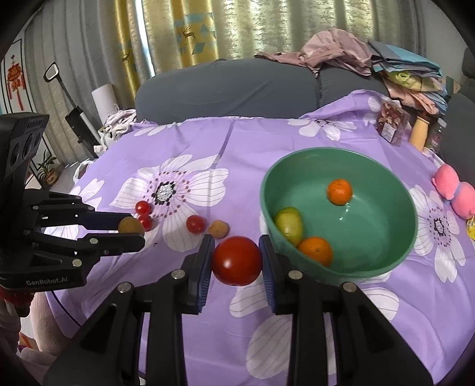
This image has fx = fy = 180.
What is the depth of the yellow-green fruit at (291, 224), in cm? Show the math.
Physical size: about 4.2 cm
Edges: (280, 210), (302, 239)
Apparent size = sqrt((302 - 280)^2 + (239 - 210)^2) = 36 px
Depth = focal length * physical size / apparent size = 180 * 4.2 / 36 = 21.0 cm
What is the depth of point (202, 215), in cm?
27.9
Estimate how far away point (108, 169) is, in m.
0.43
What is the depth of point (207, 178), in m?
0.30
